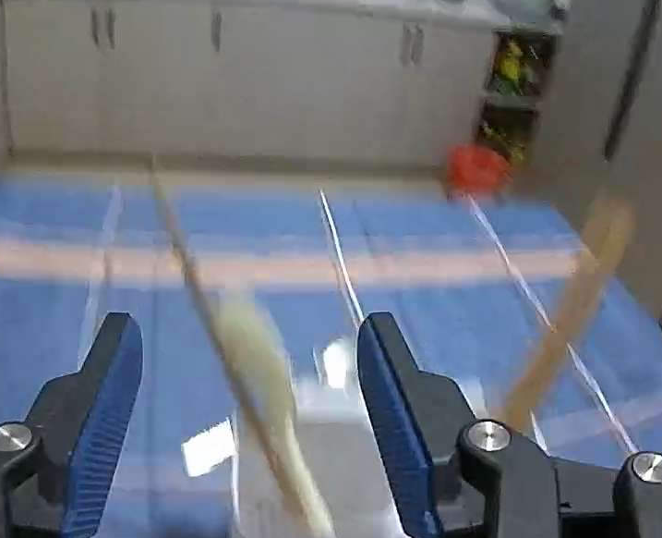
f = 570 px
how far away is the point at (252, 61) from the camera in this shot -> Roughly 6.7 ft.
Find the depth of the point at (376, 22). -> Roughly 6.7 ft.
Answer this for the image: the point at (33, 160) closer to the camera than the point at (432, 206)? -> No.
